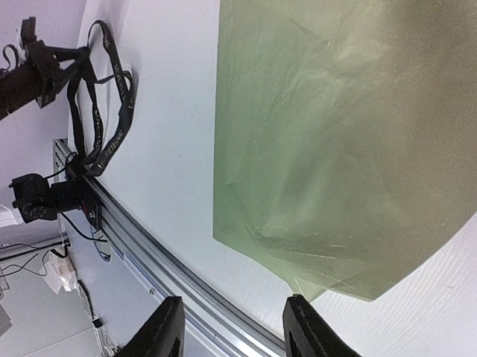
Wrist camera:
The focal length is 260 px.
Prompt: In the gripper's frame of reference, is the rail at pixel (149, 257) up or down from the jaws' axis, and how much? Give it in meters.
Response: down 0.17

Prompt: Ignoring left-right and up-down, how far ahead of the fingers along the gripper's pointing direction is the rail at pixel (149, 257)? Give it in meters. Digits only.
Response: 0.20

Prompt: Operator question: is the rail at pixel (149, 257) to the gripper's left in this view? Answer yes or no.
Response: yes

